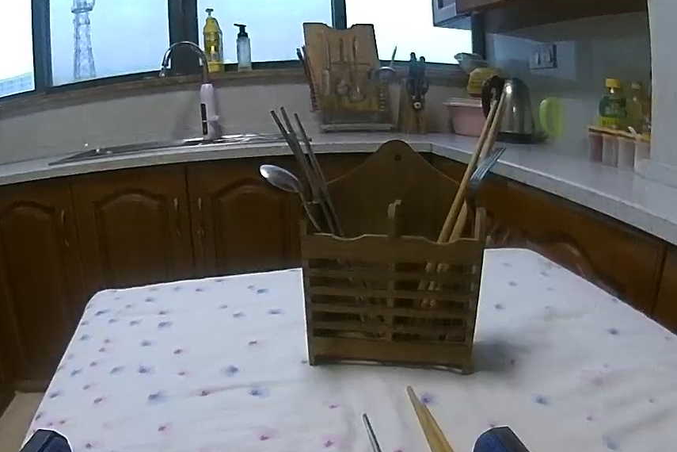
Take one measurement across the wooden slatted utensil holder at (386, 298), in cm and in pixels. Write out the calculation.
Physical size ≈ 19.3 cm
Edges: (386, 363), (398, 141)
Size in pixels = √((398 − 386)² + (363 − 141)²) = 222 px
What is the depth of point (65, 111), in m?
1.75
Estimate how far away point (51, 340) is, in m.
1.50
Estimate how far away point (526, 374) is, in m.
0.37
